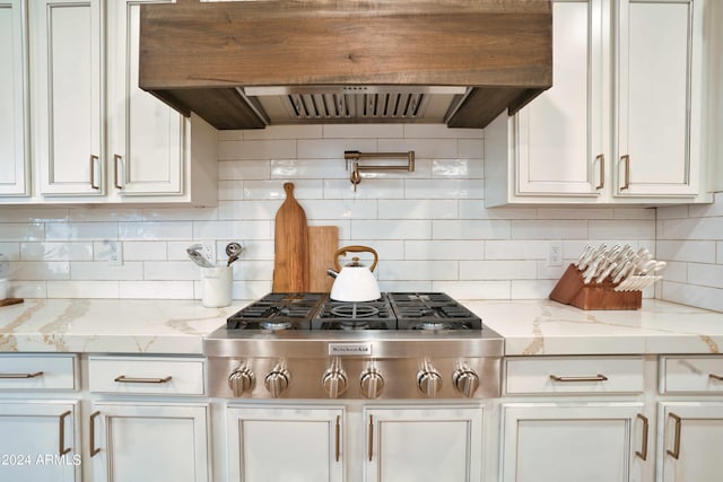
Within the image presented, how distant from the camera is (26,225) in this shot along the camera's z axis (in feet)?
5.31

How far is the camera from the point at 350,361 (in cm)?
100

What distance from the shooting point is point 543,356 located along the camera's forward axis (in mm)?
1031

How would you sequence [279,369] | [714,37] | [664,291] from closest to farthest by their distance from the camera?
[279,369]
[714,37]
[664,291]

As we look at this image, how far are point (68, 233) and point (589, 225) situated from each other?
8.19 ft

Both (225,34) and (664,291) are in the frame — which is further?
(664,291)

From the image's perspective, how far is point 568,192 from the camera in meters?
1.32

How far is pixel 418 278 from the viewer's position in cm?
162

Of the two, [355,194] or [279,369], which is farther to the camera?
[355,194]

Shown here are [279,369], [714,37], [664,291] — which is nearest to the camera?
[279,369]

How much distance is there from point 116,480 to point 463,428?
3.59 ft

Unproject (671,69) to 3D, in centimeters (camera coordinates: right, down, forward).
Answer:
(120, -66, 131)

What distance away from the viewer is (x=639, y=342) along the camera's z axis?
1016 millimetres

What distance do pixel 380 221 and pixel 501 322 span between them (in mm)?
698

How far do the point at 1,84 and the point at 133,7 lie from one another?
0.61m

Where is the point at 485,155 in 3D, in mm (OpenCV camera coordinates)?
(583, -405, 1591)

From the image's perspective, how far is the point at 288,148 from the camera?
1.61 m

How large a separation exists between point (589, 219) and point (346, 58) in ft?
4.44

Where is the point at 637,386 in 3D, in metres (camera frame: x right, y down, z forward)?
(0.84, 0.44, 1.03)

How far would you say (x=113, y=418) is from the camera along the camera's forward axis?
105cm

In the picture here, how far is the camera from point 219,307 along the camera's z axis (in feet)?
4.72

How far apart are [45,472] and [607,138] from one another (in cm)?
227

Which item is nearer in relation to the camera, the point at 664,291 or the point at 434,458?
the point at 434,458
